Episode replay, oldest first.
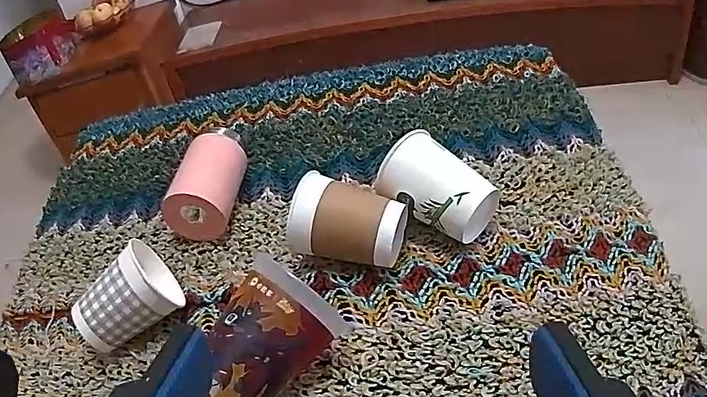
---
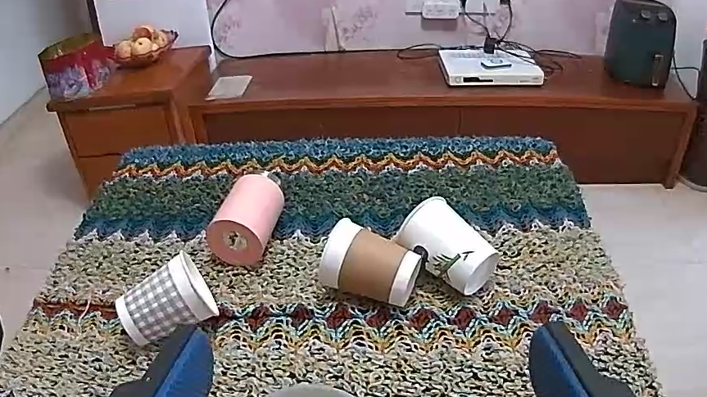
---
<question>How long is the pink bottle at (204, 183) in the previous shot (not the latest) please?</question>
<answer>~4.4 in</answer>
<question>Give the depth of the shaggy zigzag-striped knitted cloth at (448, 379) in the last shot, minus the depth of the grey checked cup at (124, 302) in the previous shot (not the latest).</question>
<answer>2.1 in</answer>
